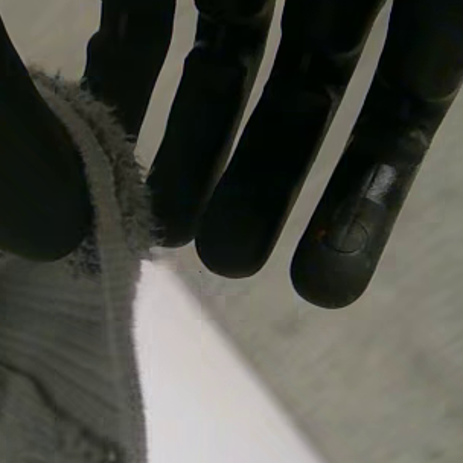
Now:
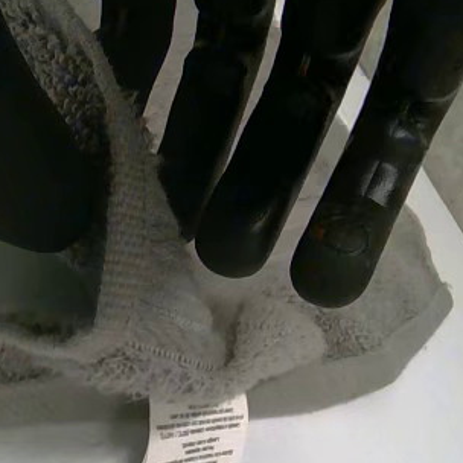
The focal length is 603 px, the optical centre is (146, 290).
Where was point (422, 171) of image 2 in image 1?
[221, 336]
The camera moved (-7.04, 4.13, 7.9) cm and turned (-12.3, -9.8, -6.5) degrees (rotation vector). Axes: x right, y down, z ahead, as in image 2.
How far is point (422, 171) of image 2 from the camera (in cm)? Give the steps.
In image 1: (221, 336)
Lens distortion: small
With the camera's turn undone = (221, 336) rotated by (12.3, 9.8, 6.5) degrees = (331, 220)
Parallax in x = 331 - 422 = -91 px
Pixels from centre = 331 - 146 = 185 px
Depth = (focal length · move right - pixels from centre · move ahead) / parallax = (603 · (-7.04) - 185 · 7.9) / (-91) = (-4245.12 - 1461.5) / (-91) = -5706.62 / (-91) = 62.7 cm
